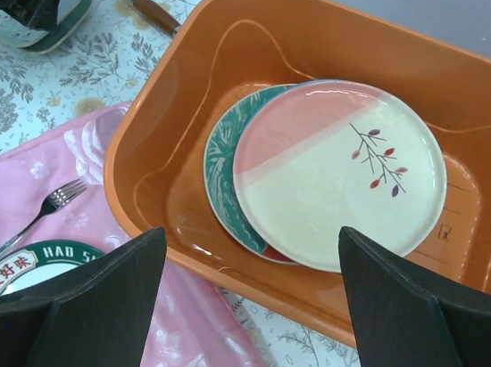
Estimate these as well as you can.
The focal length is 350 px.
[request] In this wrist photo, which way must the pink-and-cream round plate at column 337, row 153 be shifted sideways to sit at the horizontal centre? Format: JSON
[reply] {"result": "left"}
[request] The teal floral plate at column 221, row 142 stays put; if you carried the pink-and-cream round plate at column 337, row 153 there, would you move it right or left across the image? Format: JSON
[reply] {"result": "left"}
